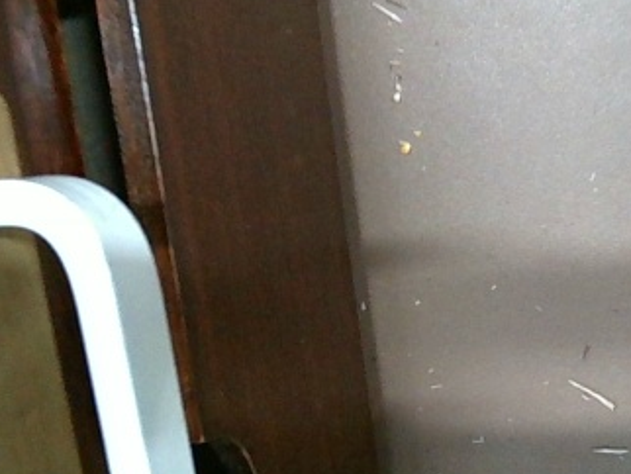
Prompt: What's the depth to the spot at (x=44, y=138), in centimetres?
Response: 15.7cm

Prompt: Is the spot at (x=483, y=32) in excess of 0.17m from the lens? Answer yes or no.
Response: yes

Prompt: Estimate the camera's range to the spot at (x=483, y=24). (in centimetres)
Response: 23.9cm

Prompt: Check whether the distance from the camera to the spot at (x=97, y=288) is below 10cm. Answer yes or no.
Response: no

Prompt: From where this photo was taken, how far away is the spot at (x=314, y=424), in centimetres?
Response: 22.3cm

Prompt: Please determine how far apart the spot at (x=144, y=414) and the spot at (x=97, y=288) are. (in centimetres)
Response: 2.1cm

